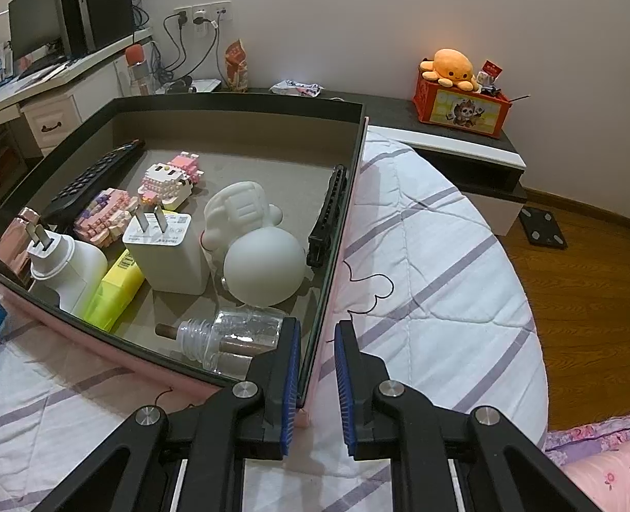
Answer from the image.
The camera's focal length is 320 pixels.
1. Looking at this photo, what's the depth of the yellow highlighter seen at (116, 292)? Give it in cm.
17 centimeters.
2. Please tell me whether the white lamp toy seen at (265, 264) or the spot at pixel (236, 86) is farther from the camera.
The spot at pixel (236, 86).
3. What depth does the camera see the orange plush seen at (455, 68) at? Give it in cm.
82 centimeters.
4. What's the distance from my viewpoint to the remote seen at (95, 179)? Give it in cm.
21 centimeters.
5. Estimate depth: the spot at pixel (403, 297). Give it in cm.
19 centimeters.
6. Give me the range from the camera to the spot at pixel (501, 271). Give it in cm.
21 centimeters.
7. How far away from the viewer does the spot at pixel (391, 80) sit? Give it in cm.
108 centimeters.
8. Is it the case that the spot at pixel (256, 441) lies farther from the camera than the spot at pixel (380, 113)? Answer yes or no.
No.
